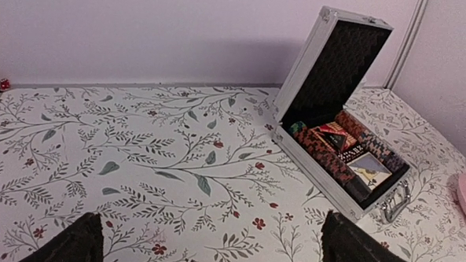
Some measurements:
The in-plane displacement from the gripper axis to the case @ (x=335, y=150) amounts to 21.1 centimeters to the right and 17.9 centimeters down.
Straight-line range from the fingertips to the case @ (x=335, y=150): 39.2 centimeters.
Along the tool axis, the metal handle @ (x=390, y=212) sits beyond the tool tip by 16.3 centimeters.
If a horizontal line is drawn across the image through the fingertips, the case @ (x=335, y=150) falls above it.
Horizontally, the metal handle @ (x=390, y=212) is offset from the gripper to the right.
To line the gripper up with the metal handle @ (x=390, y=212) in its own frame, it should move 28.7 centimeters to the right and 22.9 centimeters down.
